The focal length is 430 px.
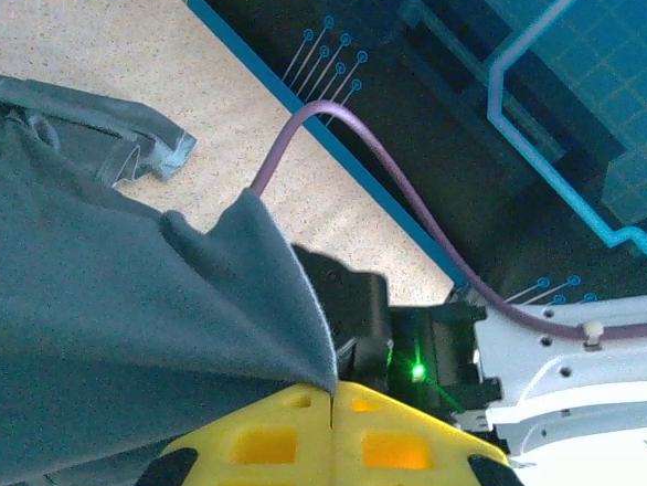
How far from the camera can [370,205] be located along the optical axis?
2.262 feet

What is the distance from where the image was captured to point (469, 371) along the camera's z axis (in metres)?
0.245

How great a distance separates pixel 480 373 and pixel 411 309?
5.6 cm

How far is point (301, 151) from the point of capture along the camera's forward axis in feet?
2.204

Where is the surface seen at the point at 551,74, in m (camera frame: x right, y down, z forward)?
(0.281, -0.207, 0.526)

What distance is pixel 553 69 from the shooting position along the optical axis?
52.2 centimetres

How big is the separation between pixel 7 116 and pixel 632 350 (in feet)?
1.863

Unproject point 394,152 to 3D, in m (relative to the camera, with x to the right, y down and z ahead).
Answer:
(0.116, -0.146, 0.700)

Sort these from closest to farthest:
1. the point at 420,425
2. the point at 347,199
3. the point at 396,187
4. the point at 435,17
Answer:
the point at 420,425 < the point at 435,17 < the point at 347,199 < the point at 396,187

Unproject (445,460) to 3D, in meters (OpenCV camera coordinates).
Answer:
(0.018, 0.031, 0.061)

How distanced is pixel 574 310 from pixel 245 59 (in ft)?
2.133

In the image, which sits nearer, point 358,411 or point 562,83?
point 358,411

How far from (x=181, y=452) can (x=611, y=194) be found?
2.098ft

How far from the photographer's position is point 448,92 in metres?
0.604

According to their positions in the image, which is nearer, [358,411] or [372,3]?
[358,411]

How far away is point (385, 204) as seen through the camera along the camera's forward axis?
2.349 ft

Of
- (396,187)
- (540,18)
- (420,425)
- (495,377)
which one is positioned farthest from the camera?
(396,187)

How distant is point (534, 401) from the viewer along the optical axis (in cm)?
23.3

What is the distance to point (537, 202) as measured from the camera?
0.615 meters

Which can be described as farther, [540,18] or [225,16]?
[225,16]

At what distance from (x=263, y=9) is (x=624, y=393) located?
27.90 inches

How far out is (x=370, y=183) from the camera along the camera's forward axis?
0.724m
